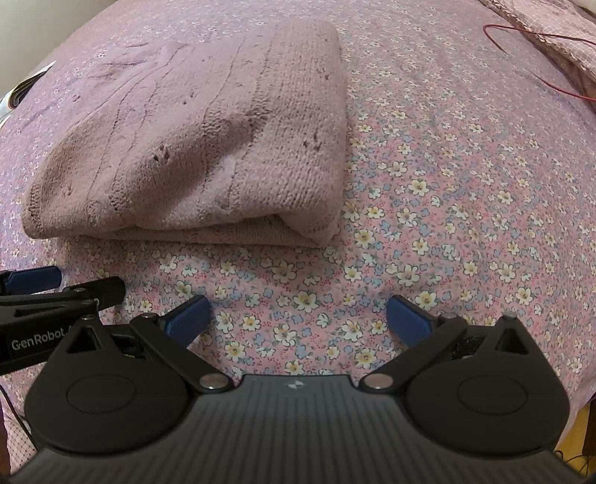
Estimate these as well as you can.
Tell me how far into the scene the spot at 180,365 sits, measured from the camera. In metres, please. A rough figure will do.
0.06 m

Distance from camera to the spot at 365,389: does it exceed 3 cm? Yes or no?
Yes

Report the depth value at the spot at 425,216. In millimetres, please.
164 mm

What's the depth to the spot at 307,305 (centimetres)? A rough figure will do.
15 cm

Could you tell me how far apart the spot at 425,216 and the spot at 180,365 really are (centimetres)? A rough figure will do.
16 cm

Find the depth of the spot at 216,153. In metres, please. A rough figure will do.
0.12 m

